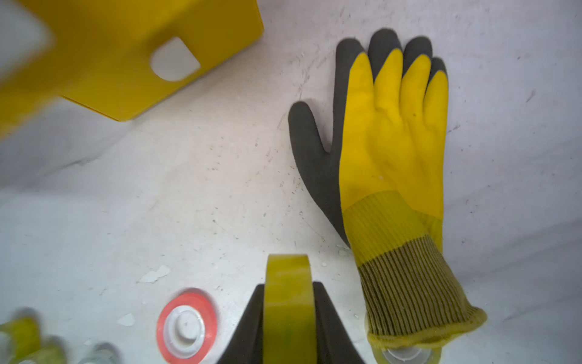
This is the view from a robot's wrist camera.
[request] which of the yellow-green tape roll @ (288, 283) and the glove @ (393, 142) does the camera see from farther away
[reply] glove
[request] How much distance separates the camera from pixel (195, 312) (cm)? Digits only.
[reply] 18.3
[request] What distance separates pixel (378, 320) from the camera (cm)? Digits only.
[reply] 12.8
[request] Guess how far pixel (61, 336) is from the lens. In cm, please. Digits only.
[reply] 20.5
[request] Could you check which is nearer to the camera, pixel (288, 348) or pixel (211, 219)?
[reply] pixel (288, 348)
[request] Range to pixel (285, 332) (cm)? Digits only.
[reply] 7.1
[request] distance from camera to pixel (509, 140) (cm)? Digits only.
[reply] 17.4
